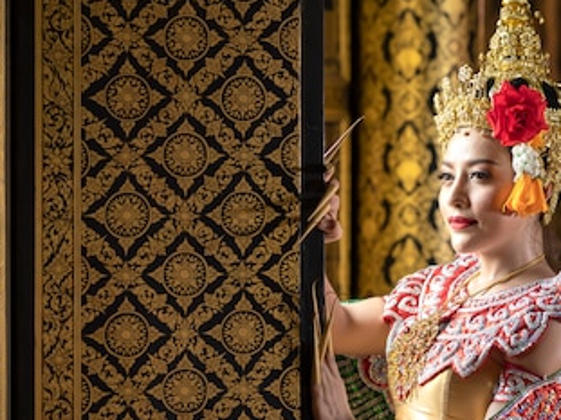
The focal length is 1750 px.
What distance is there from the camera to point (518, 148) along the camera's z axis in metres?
3.10

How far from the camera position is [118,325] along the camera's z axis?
317cm

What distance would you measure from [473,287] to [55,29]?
90cm

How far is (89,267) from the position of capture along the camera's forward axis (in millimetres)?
3174

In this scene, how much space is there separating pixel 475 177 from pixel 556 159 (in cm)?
16

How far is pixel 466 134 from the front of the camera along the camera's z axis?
3166mm

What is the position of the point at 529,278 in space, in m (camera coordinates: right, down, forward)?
(0.45, 0.12, 3.19)

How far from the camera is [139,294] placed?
125 inches

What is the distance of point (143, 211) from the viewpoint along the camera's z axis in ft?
10.4

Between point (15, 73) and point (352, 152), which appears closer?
point (15, 73)

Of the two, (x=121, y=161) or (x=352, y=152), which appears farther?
(x=352, y=152)

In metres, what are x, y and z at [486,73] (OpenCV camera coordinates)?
(0.37, -0.25, 3.18)

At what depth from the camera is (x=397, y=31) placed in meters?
4.49

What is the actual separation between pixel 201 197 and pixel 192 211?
31 millimetres

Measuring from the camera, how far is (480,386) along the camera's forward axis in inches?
122

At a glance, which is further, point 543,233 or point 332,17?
point 332,17

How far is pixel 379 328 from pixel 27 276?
0.68 meters

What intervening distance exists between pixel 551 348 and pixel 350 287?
1.51 meters

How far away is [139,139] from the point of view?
3.16 metres

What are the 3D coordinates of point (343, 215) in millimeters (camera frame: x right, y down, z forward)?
(163, 14, 4539)

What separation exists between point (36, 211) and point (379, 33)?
1.56 meters
